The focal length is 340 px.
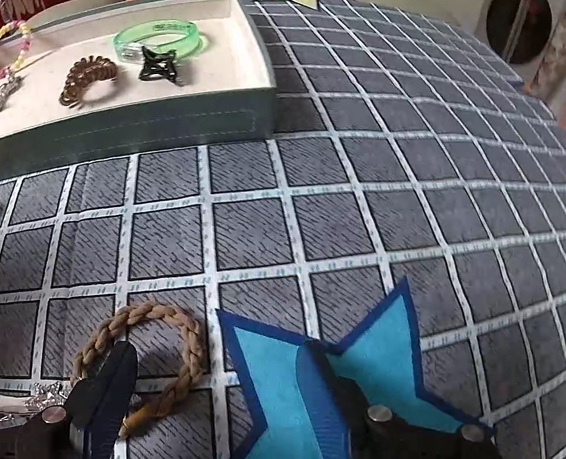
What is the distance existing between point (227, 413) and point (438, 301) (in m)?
0.107

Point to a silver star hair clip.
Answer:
(29, 402)

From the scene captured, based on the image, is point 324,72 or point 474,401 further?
point 324,72

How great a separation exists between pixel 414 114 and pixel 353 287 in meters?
0.153

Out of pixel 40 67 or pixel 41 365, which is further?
pixel 40 67

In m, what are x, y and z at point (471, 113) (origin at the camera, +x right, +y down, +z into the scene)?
(0.168, -0.102, 0.249)

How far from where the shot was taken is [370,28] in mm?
325

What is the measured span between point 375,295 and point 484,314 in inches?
2.48

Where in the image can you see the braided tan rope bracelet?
(142, 361)

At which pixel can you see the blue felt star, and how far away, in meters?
[380,360], 0.128 meters

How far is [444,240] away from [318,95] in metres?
0.129

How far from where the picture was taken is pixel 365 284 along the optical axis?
0.147 m

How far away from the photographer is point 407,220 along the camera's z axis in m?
0.170

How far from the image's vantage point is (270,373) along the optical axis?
12.0cm

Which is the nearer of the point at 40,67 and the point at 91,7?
the point at 40,67

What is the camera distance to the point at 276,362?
0.123m

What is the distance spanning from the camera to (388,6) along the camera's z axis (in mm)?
385

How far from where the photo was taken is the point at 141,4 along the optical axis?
0.866ft

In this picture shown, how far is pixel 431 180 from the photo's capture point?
0.625ft

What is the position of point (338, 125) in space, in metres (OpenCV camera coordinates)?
(0.037, -0.066, 0.208)
